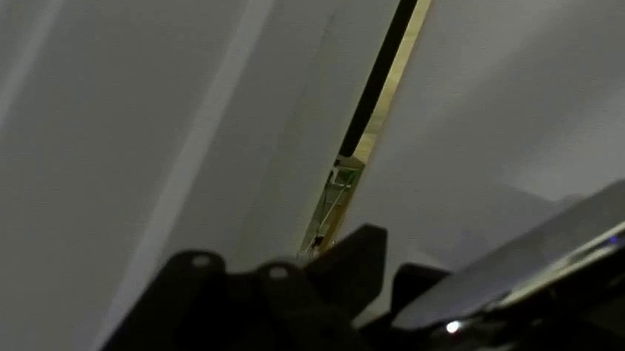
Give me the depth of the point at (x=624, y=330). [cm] About 11cm from the camera.
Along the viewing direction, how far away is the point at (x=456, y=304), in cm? It's about 13cm away.
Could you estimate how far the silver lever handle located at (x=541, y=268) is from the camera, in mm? Somewhere near 116mm.
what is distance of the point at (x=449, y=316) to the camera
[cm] I'd say 12cm.
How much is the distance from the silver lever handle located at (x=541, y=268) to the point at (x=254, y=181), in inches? Around 4in, point to point.
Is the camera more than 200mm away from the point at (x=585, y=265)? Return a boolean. False
